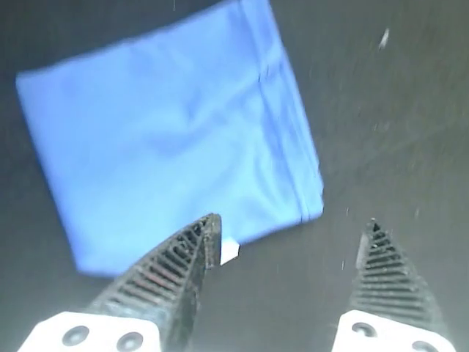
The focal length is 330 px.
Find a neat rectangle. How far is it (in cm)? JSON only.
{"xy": [169, 140], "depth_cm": 25.0}
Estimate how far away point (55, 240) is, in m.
0.248
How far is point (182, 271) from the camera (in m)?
0.098
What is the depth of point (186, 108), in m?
0.248
